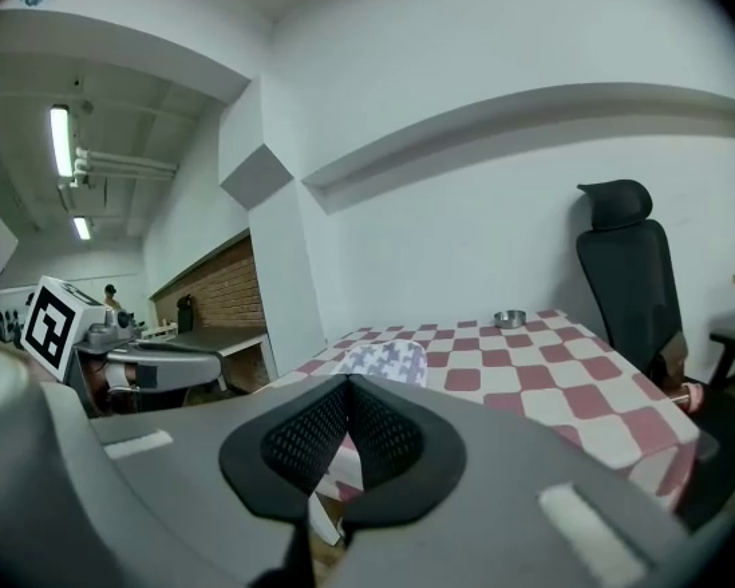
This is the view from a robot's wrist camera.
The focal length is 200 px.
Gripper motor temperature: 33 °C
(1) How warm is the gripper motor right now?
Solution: The gripper motor is at 33 °C.
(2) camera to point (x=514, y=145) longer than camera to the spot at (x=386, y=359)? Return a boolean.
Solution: True
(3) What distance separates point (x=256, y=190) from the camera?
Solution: About 825 mm
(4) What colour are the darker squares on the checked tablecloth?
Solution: The darker squares are a dusky red or pinkish maroon.
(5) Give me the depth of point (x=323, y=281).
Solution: About 857 mm
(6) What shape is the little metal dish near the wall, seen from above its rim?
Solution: The little metal dish is round.
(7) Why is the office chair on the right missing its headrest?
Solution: It isn't missing one; the chair on the right does have a headrest.
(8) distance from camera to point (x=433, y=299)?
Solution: About 795 mm
